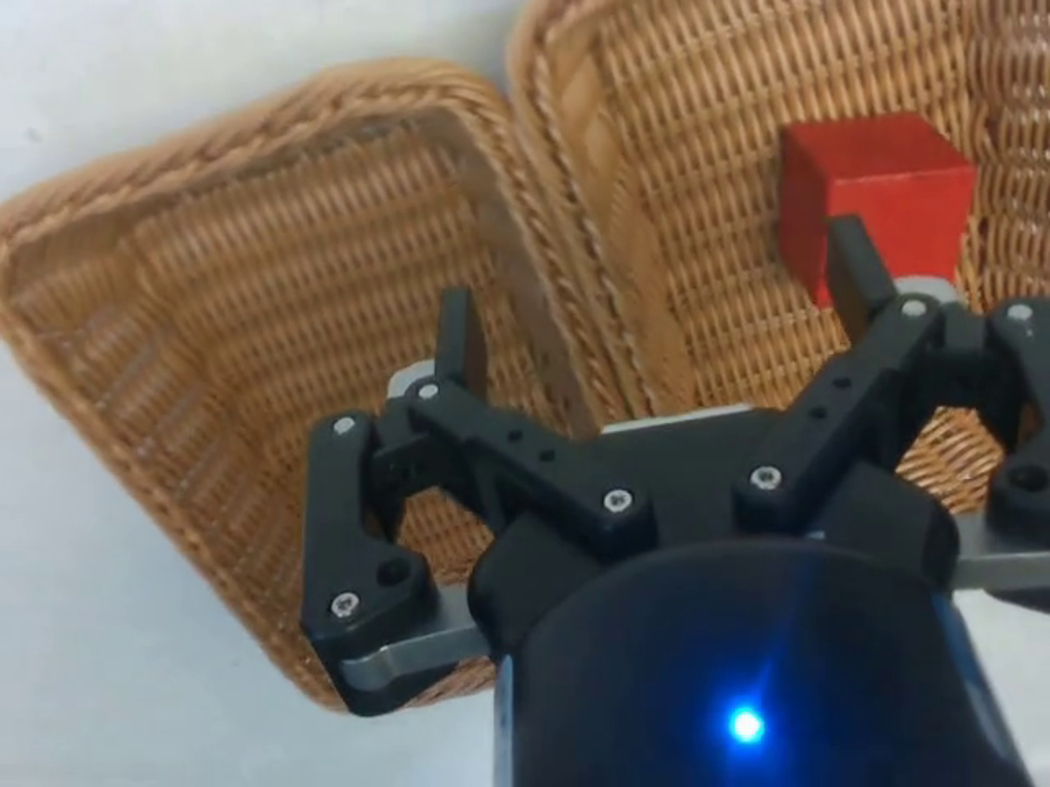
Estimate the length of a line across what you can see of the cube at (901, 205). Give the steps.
Actual span: about 7.2 cm
Endpoints: (779, 218), (972, 199)
Span in the image = sqrt((972 - 779)^2 + (218 - 199)^2) = 194 px
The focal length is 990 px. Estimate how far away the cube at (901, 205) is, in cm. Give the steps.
Depth = focal length * actual span / span in the image = 990 * 7.2 / 194 = 36.7 cm
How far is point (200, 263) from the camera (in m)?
0.40
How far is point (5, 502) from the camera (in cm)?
48.3
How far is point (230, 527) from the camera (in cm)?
44.0
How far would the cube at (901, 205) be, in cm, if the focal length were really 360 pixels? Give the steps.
Depth = focal length * actual span / span in the image = 360 * 7.2 / 194 = 13.4 cm
